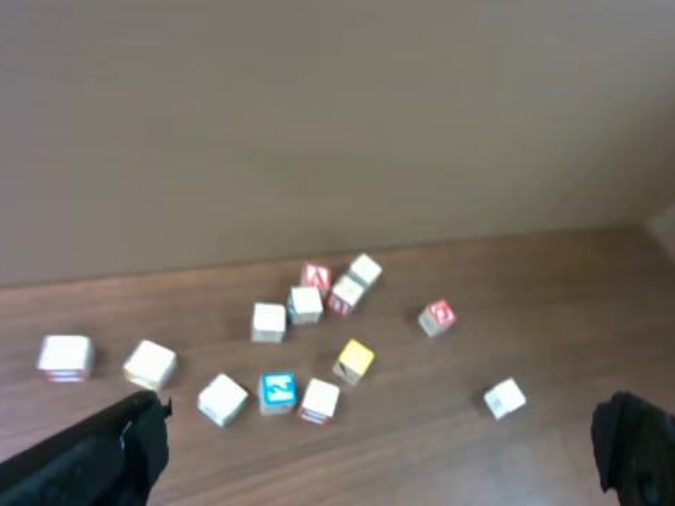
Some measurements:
Lateral offset direction of the yellow cube seen at x=355, y=359 relative to the TCP: left or right? Tell me briefly.
I'd say left.
Lateral offset direction of the blue-faced cube seen at x=277, y=391 relative to the TCP: left or right? Tell me briefly.
I'd say left.
